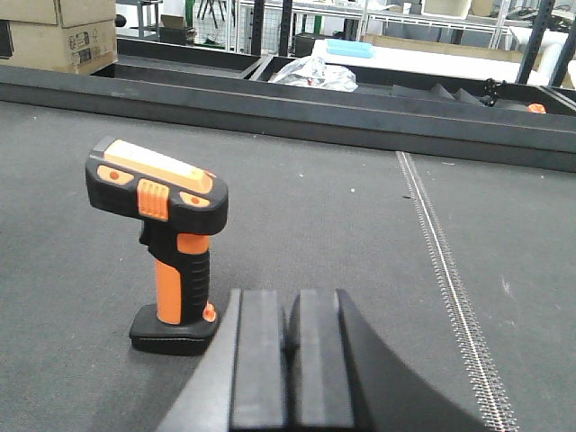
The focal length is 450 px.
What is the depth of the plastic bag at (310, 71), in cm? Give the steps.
True size ≈ 27.0 cm
Endpoints: (282, 68), (355, 76)
Size in pixels = √((355 − 282)² + (76 − 68)²) = 73 px
Depth = focal length × true size / size in pixels = 450 × 27.0 / 73 = 166.4 cm
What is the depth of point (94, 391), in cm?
36.2
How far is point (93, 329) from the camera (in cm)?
41.9
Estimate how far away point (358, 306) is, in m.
0.482
